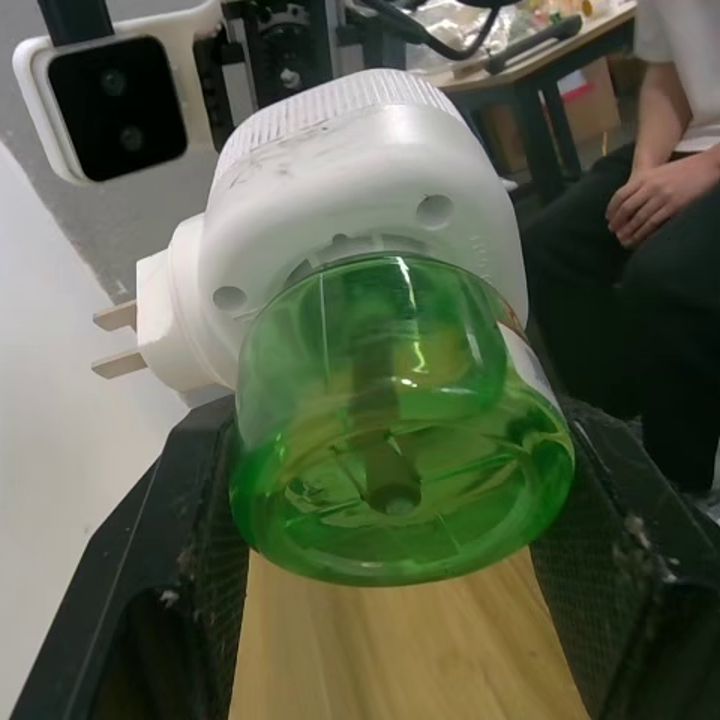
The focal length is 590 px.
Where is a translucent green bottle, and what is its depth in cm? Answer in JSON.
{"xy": [405, 456], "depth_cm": 6.6}
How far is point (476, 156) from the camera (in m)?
0.09
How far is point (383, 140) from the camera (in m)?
0.08
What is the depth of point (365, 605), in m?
0.35
